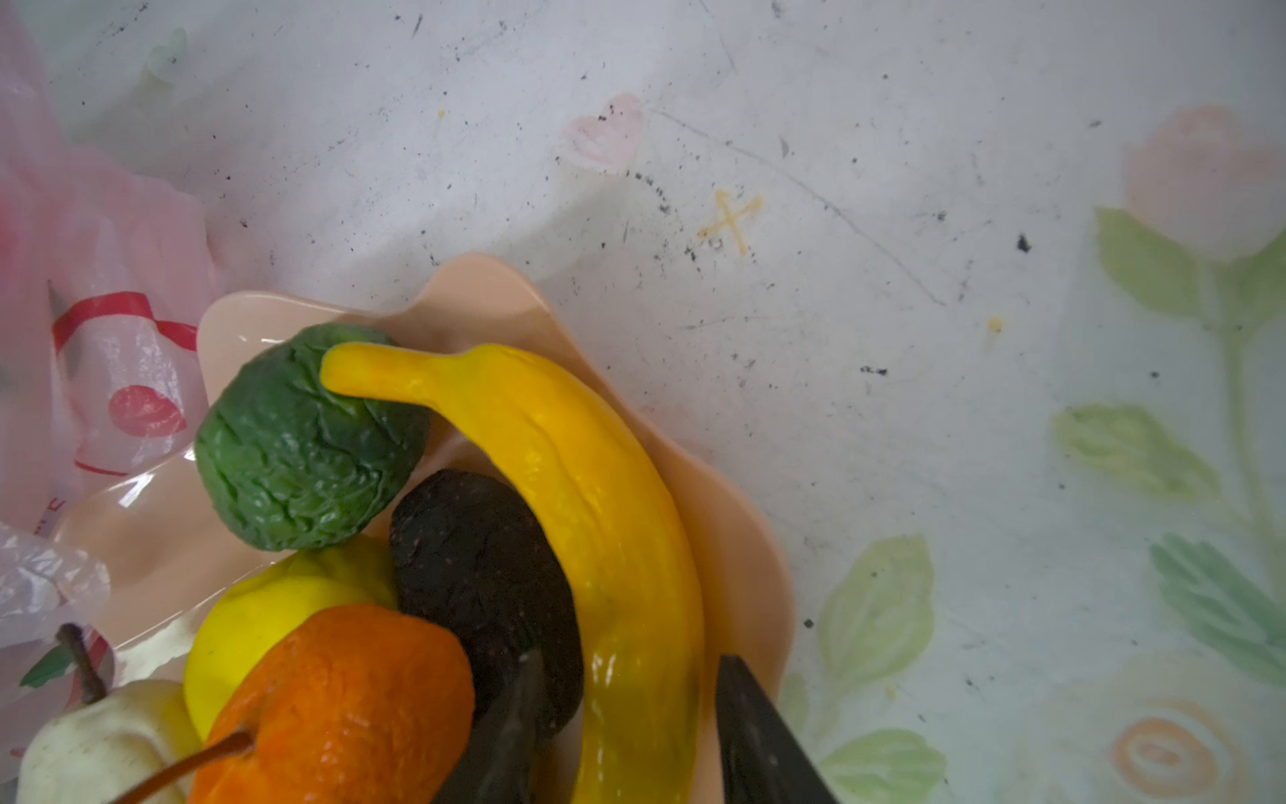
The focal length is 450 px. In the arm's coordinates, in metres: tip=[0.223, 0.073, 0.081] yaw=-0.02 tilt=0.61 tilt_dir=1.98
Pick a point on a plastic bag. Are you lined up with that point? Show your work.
Plastic bag: at (109, 283)
Spot straight below the gripper: (624, 684)
Gap right in the image ≈ -0.188 m
Gap up in the image ≈ 0.103 m
Image right, in the arm's axes = (cos(yaw), sin(yaw)) = (cos(-0.02), sin(-0.02)) = (1.000, -0.020)
Image up, in the arm's axes = (-sin(yaw), cos(yaw)) = (0.020, 1.000)
Move = gap right × image right + gap up × image up = -0.188 × (1.000, -0.020) + 0.103 × (0.020, 1.000) = (-0.186, 0.107) m
Target = tip + move = (0.223, 0.073) + (-0.186, 0.107) = (0.037, 0.180) m
Distance to move = √((-0.186)² + 0.107²) = 0.215 m
Lined up (within 0.02 m)? 0.215 ≥ 0.02, so no
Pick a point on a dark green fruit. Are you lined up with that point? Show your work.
Dark green fruit: at (305, 456)
Spot straight below the gripper: (624, 684)
Gap right in the image ≈ -0.082 m
Gap up in the image ≈ 0.045 m
Image right, in the arm's axes = (cos(yaw), sin(yaw)) = (cos(-0.02), sin(-0.02)) = (1.000, -0.020)
Image up, in the arm's axes = (-sin(yaw), cos(yaw)) = (0.020, 1.000)
Move = gap right × image right + gap up × image up = -0.082 × (1.000, -0.020) + 0.045 × (0.020, 1.000) = (-0.081, 0.047) m
Target = tip + move = (0.223, 0.073) + (-0.081, 0.047) = (0.142, 0.120) m
Distance to move = √((-0.081)² + 0.047²) = 0.094 m
Lined up (within 0.02 m)? 0.094 ≥ 0.02, so no
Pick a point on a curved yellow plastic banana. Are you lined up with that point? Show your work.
Curved yellow plastic banana: at (542, 425)
Spot straight below the gripper: (624, 684)
Gap right in the image ≈ -0.016 m
Gap up in the image ≈ 0.051 m
Image right, in the arm's axes = (cos(yaw), sin(yaw)) = (cos(-0.02), sin(-0.02)) = (1.000, -0.020)
Image up, in the arm's axes = (-sin(yaw), cos(yaw)) = (0.020, 1.000)
Move = gap right × image right + gap up × image up = -0.016 × (1.000, -0.020) + 0.051 × (0.020, 1.000) = (-0.015, 0.051) m
Target = tip + move = (0.223, 0.073) + (-0.015, 0.051) = (0.208, 0.124) m
Distance to move = √((-0.015)² + 0.051²) = 0.053 m
Lined up (within 0.02 m)? 0.053 ≥ 0.02, so no
